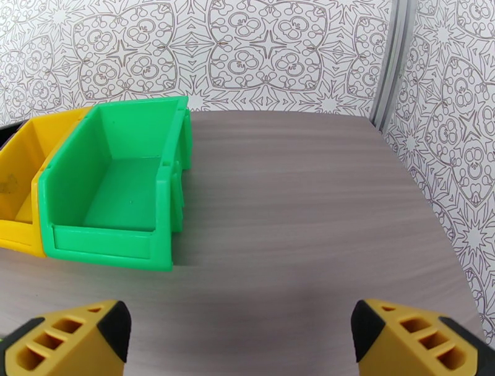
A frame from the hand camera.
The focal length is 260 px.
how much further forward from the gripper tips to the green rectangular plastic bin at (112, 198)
164 mm
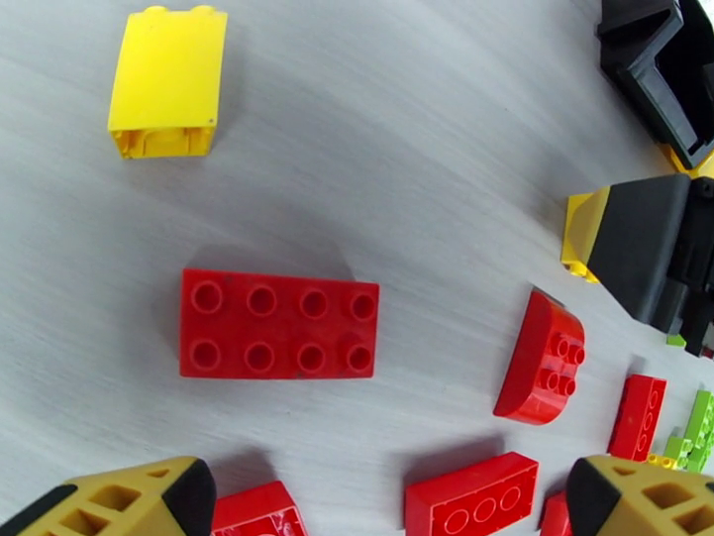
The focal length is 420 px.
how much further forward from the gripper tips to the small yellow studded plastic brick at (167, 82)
51 mm
